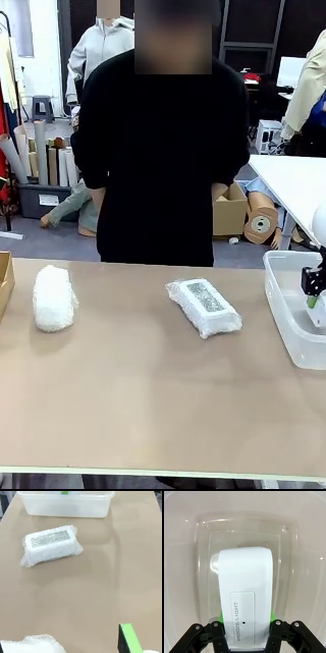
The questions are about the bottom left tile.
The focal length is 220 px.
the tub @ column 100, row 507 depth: 69.3 cm.
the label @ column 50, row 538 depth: 60.1 cm.
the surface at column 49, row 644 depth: 38.6 cm.
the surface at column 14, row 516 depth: 75.9 cm.
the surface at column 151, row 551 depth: 64.3 cm.
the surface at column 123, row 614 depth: 51.4 cm.
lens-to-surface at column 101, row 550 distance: 64.4 cm.
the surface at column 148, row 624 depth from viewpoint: 49.5 cm.
